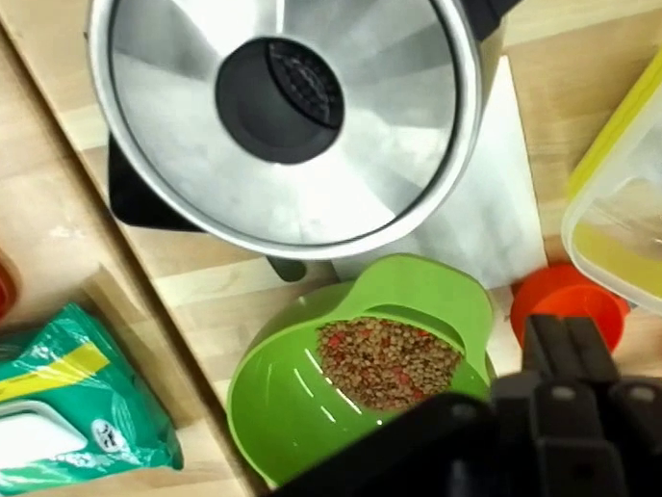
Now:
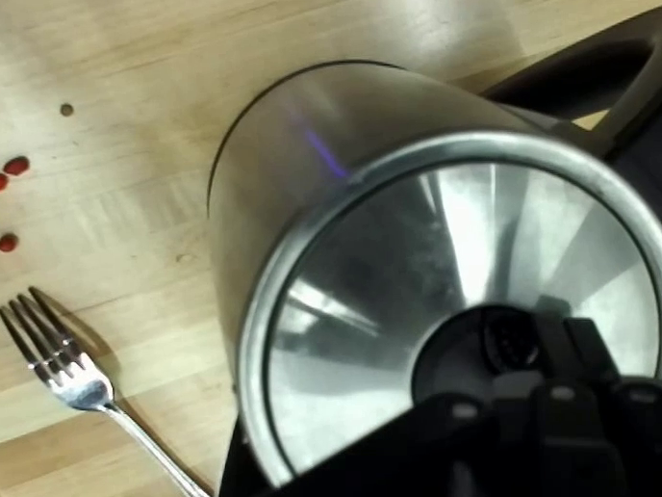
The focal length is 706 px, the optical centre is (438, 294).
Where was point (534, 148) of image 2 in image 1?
out of view
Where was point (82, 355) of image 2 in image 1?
hidden
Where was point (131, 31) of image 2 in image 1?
out of view
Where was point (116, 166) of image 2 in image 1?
out of view
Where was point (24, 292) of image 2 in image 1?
hidden
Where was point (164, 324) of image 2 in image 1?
hidden
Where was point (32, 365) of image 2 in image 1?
hidden
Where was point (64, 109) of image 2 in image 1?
out of view
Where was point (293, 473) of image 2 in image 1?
[157, 173]
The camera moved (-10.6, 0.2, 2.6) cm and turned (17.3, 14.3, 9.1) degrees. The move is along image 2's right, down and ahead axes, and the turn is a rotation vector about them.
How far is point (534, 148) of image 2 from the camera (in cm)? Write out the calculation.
Match in image 1: out of view, so can't triangulate
Depth by eye ≈ 16.3 cm
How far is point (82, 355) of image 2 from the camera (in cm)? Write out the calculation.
Match in image 1: hidden, so can't triangulate
Depth by eye ≈ 35.8 cm
